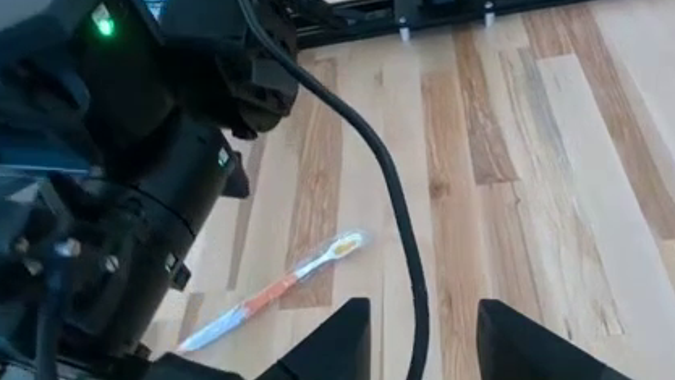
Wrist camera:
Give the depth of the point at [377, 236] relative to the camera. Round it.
about 19 in
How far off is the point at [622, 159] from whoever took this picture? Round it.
about 18 in
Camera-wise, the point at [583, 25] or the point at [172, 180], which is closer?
the point at [172, 180]
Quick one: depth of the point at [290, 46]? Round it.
about 12 in
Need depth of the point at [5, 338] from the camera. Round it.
about 7 in
